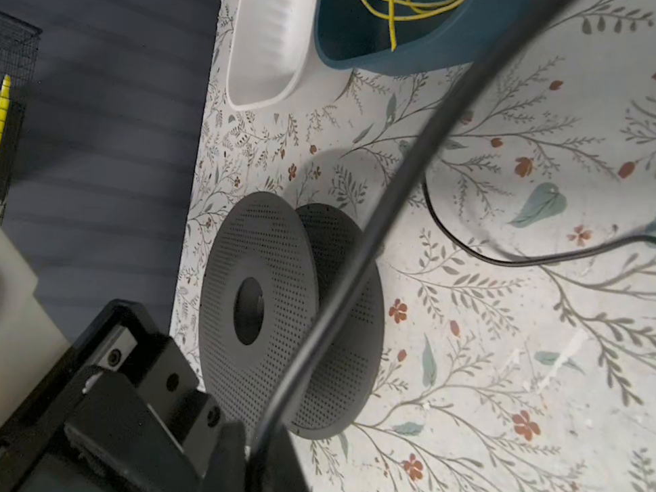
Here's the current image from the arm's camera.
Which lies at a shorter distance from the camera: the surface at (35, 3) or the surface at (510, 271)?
surface at (510, 271)
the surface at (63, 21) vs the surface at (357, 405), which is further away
surface at (63, 21)
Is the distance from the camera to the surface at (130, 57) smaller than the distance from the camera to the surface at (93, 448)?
No.
